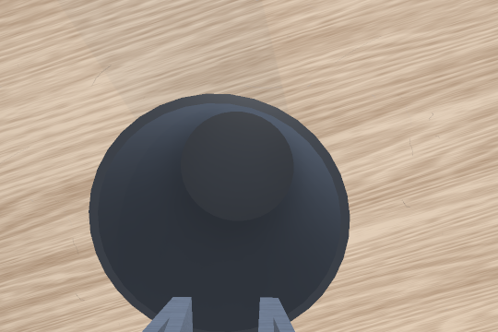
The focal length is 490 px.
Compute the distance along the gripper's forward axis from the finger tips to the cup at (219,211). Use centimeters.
12.4cm.
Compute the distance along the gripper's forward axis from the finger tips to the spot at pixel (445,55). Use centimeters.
13.0cm.
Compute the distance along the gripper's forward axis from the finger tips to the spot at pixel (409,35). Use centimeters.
13.0cm.
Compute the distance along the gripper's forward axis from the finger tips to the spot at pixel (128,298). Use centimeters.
4.8cm.
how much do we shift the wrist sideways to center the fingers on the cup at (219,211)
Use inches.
Left: 0.6in.
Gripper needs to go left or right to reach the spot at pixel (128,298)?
Left.
